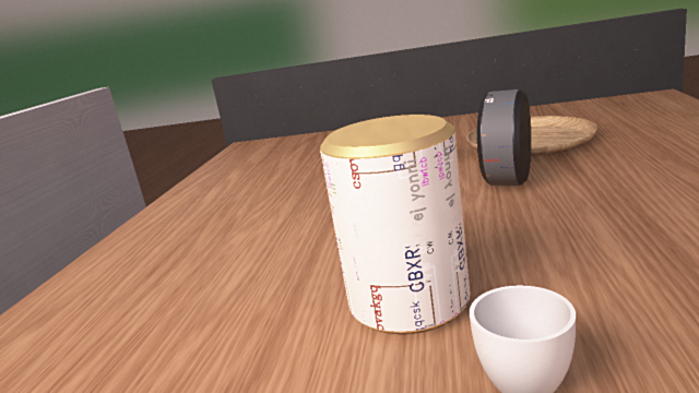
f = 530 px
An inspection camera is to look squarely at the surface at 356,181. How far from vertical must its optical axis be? About 90 degrees.
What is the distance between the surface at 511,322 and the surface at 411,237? About 6 centimeters.
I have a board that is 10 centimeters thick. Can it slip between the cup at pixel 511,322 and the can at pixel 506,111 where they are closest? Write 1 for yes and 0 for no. 1
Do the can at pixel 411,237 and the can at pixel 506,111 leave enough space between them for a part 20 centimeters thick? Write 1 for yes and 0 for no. 0
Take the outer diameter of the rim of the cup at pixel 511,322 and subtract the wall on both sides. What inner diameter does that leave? About 4 centimeters.
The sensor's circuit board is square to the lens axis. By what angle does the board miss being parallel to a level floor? About 71 degrees.
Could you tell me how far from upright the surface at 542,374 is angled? About 10 degrees.
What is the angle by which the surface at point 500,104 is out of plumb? About 59 degrees.
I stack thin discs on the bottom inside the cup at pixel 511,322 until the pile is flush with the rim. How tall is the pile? About 3 centimeters.
